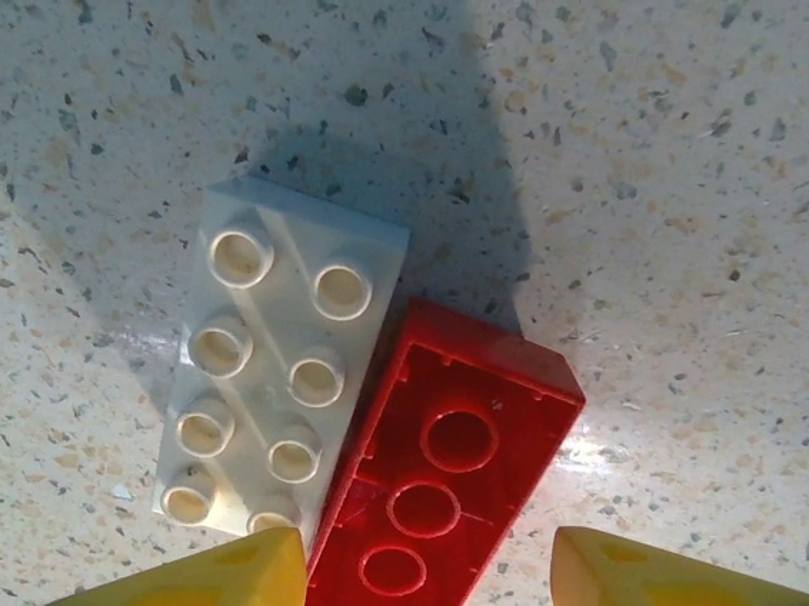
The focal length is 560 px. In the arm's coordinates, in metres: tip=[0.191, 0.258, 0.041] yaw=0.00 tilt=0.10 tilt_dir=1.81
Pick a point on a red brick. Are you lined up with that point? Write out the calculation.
Red brick: at (439, 486)
Going straight down, the gripper lands at: (428, 519)
Gap right in the image ≈ 0.002 m
Gap up in the image ≈ 0.008 m
Image right, in the arm's axes = (cos(yaw), sin(yaw)) = (cos(0.00), sin(0.00)) = (1.000, 0.000)
Image up, in the arm's axes = (-sin(yaw), cos(yaw)) = (0.000, 1.000)
Move = gap right · image right + gap up · image up = 0.002 · (1.000, 0.000) + 0.008 · (0.000, 1.000) = (0.002, 0.008) m
Target = tip + move = (0.191, 0.258) + (0.002, 0.008) = (0.193, 0.266) m
Distance to move = √(0.002² + 0.008²) = 0.008 m
Lined up (within 0.02 m)? 0.008 < 0.02, so yes
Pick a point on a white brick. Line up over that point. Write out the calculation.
White brick: at (278, 386)
Going straight down, the gripper lands at: (428, 519)
Gap right in the image ≈ -0.025 m
Gap up in the image ≈ 0.026 m
Image right, in the arm's axes = (cos(yaw), sin(yaw)) = (cos(0.00), sin(0.00)) = (1.000, 0.000)
Image up, in the arm's axes = (-sin(yaw), cos(yaw)) = (0.000, 1.000)
Move = gap right · image right + gap up · image up = -0.025 · (1.000, 0.000) + 0.026 · (0.000, 1.000) = (-0.025, 0.026) m
Target = tip + move = (0.191, 0.258) + (-0.025, 0.026) = (0.166, 0.284) m
Distance to move = √((-0.025)² + 0.026²) = 0.036 m
Lined up before the move (within 0.02 m)? 0.036 ≥ 0.02, so no
